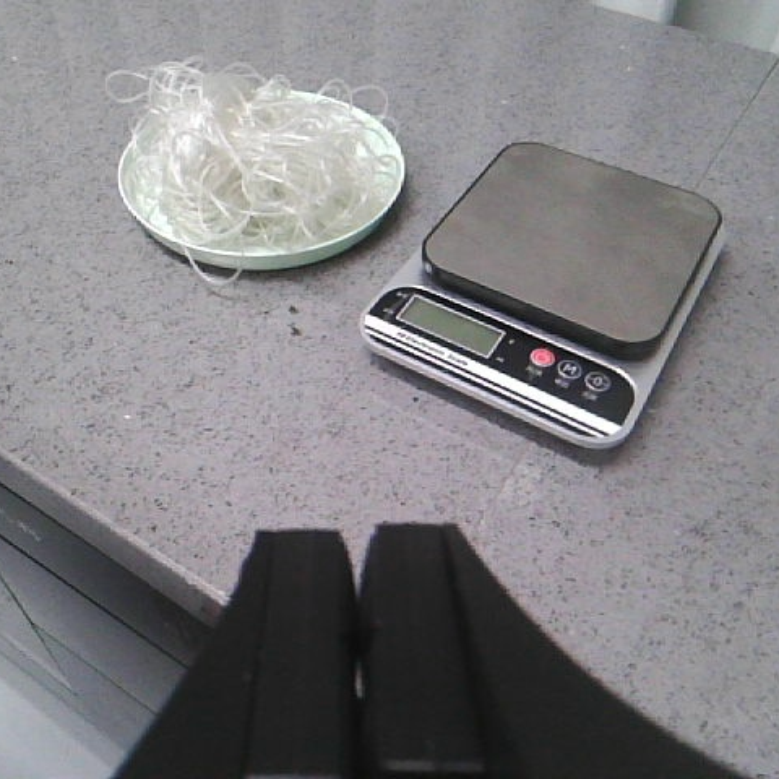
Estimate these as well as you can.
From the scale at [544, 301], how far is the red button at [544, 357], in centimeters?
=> 3.1 centimetres
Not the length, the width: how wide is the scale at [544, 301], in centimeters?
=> 14.1 centimetres
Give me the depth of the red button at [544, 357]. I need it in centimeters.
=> 40.5 centimetres
